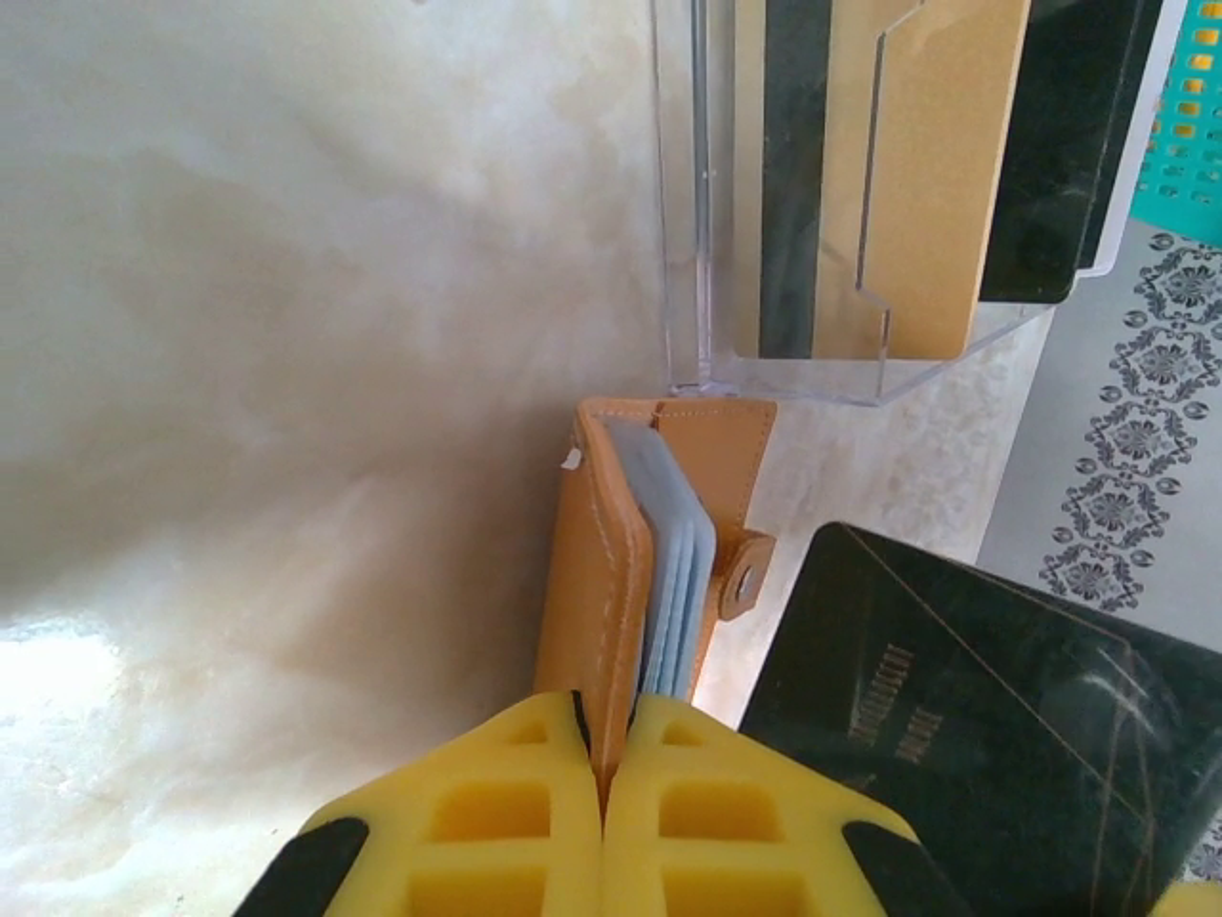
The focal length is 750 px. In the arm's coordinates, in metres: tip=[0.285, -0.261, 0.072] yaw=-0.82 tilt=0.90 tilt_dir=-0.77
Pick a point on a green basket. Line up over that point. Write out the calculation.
Green basket: pixel (1177, 199)
Going straight down, the gripper lands at: (339, 582)
Offset right in the picture ≈ 0.412 m
Offset up in the picture ≈ 0.041 m
Picture right, in the arm's axes = (cos(yaw), sin(yaw)) = (cos(-0.82), sin(-0.82)) = (0.682, -0.731)
Picture up, in the arm's axes = (-sin(yaw), cos(yaw)) = (0.731, 0.682)
Move = offset right · picture right + offset up · picture up = 0.412 · (0.682, -0.731) + 0.041 · (0.731, 0.682) = (0.311, -0.273) m
Goal = tip + move = (0.285, -0.261) + (0.311, -0.273) = (0.596, -0.534) m
Distance to move = √(0.311² + (-0.273)²) = 0.414 m
Lined up before moving (within 0.02 m)? 0.414 ≥ 0.02, so no
